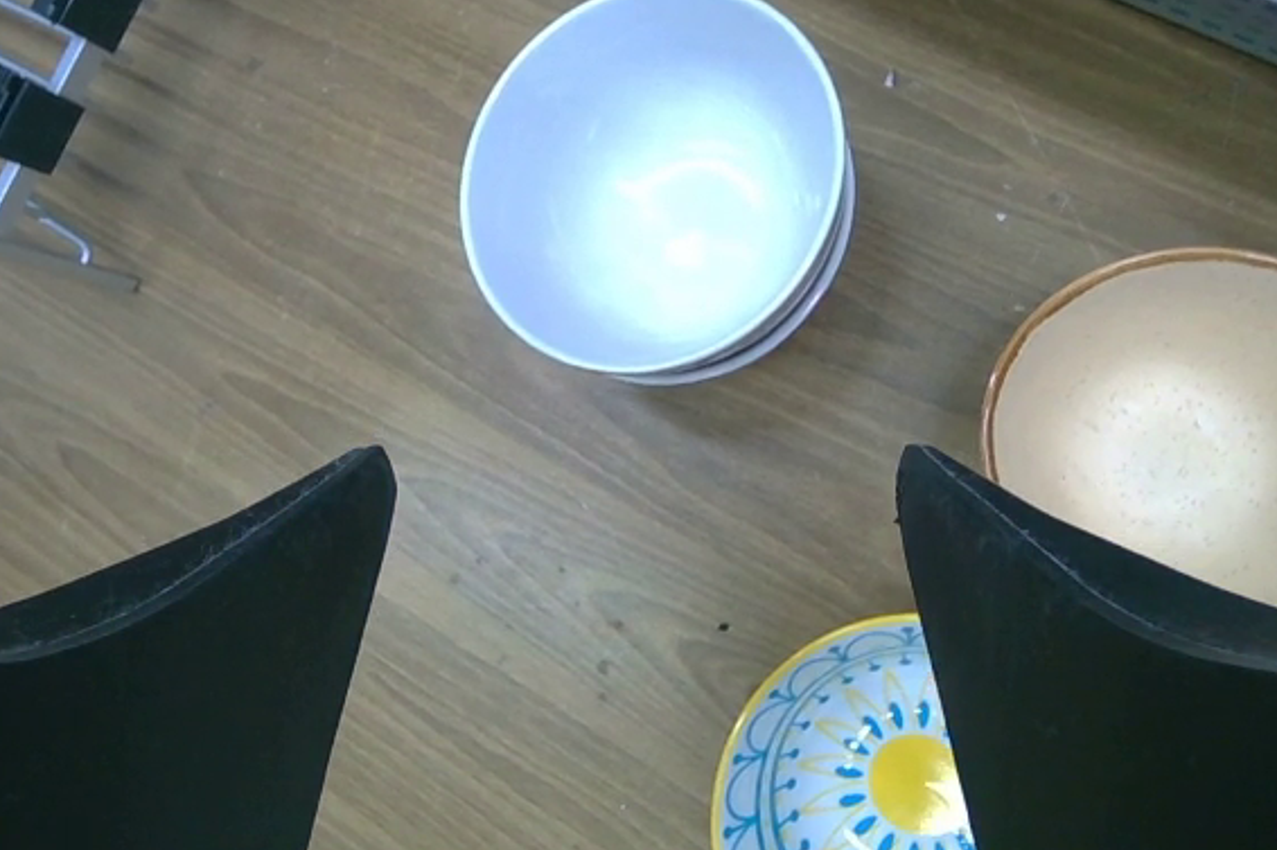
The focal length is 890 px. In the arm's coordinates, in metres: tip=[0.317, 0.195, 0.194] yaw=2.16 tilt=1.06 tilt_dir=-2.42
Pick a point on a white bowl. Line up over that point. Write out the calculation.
White bowl: at (653, 183)
Going straight down, the gripper lands at: (776, 487)
Gap right in the image ≈ -0.032 m
Gap up in the image ≈ 0.102 m
Image right, in the arm's axes = (cos(yaw), sin(yaw)) = (cos(2.16), sin(2.16)) = (-0.556, 0.831)
Image up, in the arm's axes = (-sin(yaw), cos(yaw)) = (-0.831, -0.556)
Move = gap right · image right + gap up · image up = -0.032 · (-0.556, 0.831) + 0.102 · (-0.831, -0.556) = (-0.067, -0.083) m
Goal = tip + move = (0.317, 0.195) + (-0.067, -0.083) = (0.250, 0.112) m
Length of the move = √((-0.067)² + (-0.083)²) = 0.107 m
Lined up already (within 0.02 m)? 0.107 ≥ 0.02, so no
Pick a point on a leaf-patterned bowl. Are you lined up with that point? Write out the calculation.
Leaf-patterned bowl: at (838, 787)
Going straight down, the gripper lands at: (776, 487)
Gap right in the image ≈ 0.019 m
Gap up in the image ≈ -0.099 m
Image right, in the arm's axes = (cos(yaw), sin(yaw)) = (cos(2.16), sin(2.16)) = (-0.556, 0.831)
Image up, in the arm's axes = (-sin(yaw), cos(yaw)) = (-0.831, -0.556)
Move = gap right · image right + gap up · image up = 0.019 · (-0.556, 0.831) + (-0.099) · (-0.831, -0.556) = (0.072, 0.071) m
Goal = tip + move = (0.317, 0.195) + (0.072, 0.071) = (0.389, 0.266) m
Length of the move = √(0.072² + 0.071²) = 0.101 m
Lined up (within 0.02 m)? 0.101 ≥ 0.02, so no
